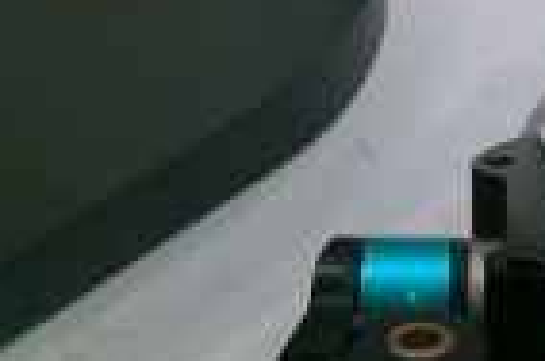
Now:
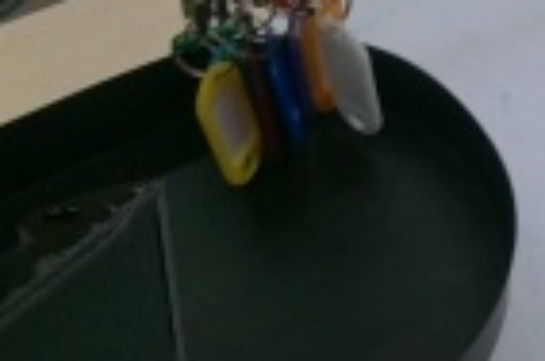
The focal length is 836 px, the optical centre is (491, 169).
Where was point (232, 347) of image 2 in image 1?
[89, 75]
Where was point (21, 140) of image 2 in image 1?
out of view
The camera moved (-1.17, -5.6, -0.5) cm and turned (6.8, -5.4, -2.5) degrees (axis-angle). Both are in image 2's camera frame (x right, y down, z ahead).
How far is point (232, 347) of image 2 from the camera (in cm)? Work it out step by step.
In image 1: (89, 75)
Lens distortion: small
Without the rotation = (89, 75) rotated by (-6.8, 5.4, 2.5) degrees = (187, 161)
Shift in y = 161 - 347 = -186 px
Pixels from centre = 161 - 169 = -8 px
Depth = (focal length · move down - pixels from centre · move ahead) / shift = (836 · (-5.6) - (-8) · (-0.5)) / (-186) = (-4681.6 - 4) / (-186) = -4685.6 / (-186) = 25.2 cm
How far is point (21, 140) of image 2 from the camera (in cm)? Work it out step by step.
In image 1: out of view, so can't triangulate
Depth by eye ≈ 26.7 cm
